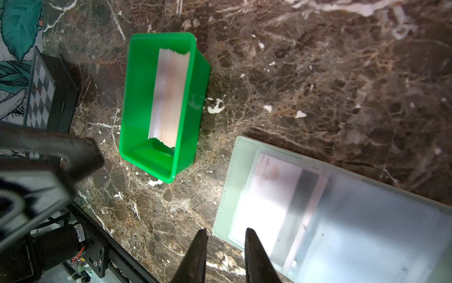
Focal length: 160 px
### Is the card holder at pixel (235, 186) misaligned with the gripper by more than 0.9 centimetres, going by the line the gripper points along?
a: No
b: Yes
b: Yes

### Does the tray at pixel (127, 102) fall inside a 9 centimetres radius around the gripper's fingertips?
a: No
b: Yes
a: No

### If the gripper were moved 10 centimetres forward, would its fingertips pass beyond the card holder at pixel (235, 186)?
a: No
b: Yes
b: Yes

